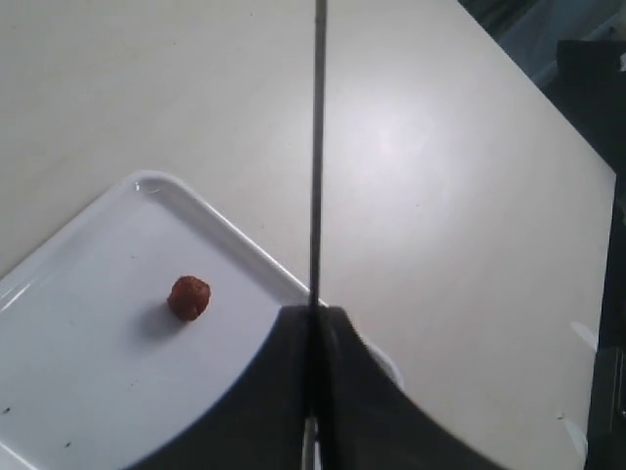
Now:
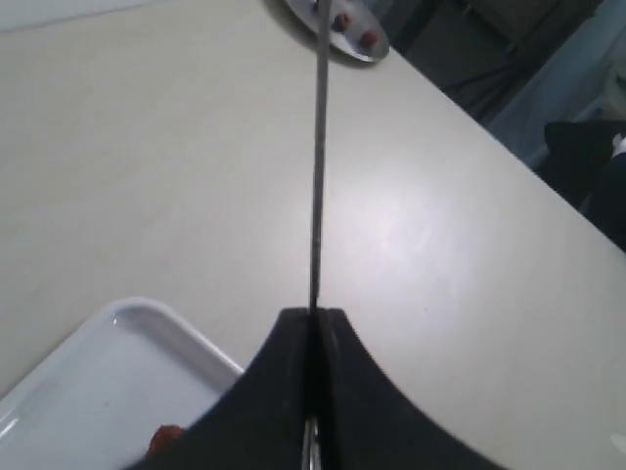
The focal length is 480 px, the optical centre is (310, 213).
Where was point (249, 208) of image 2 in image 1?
[258, 99]
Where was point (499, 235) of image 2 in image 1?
[493, 145]
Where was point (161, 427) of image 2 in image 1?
[181, 277]
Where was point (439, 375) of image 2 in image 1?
[423, 263]
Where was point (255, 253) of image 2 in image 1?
[263, 142]
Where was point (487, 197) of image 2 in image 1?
[487, 108]
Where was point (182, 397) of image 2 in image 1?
[197, 259]
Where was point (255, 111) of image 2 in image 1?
[265, 1]
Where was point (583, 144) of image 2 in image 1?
[591, 64]
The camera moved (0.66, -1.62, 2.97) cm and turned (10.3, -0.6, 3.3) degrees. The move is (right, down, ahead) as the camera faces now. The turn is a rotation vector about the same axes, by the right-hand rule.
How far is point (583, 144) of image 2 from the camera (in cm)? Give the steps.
Match in image 1: (591, 64)
Lens distortion: small
Corrected for the turn = (591, 64) rotated by (-10.3, 0.6, -3.3) degrees = (580, 139)
Parallax in y = 139 - 144 = -5 px, too small to triangulate
Depth ~ 147.5 cm
